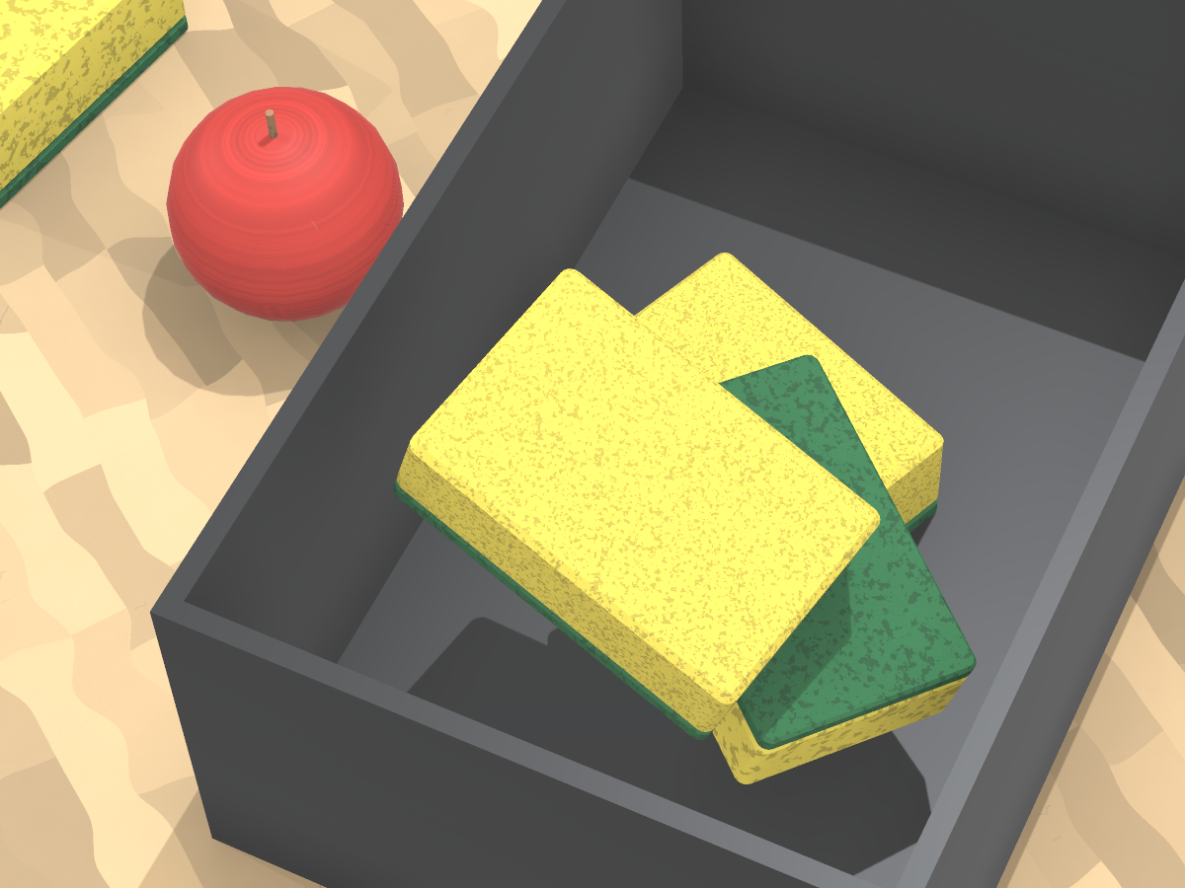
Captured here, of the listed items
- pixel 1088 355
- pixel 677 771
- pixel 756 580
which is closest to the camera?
pixel 756 580

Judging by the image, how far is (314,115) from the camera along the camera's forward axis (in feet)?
3.19

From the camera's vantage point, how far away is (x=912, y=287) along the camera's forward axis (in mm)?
1004

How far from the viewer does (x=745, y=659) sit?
2.697ft

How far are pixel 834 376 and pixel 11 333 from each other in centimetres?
25.5

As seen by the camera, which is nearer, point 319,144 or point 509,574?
point 509,574

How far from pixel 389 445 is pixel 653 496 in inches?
4.23

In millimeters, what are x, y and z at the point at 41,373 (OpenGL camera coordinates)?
(-166, 21, -1001)

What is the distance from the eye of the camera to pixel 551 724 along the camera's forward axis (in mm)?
924

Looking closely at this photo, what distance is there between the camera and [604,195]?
1.01 meters

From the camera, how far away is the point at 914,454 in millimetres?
925

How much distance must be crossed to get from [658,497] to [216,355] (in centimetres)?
21.7

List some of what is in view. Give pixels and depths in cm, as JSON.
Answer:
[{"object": "sponge", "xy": [633, 502], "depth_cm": 83.2}]

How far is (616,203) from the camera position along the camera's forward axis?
3.366ft

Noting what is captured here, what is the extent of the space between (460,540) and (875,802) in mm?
144

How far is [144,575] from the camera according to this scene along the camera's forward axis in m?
0.96

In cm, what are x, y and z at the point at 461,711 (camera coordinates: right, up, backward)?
(-3.6, -7.5, -92.7)

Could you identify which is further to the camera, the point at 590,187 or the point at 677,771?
the point at 590,187
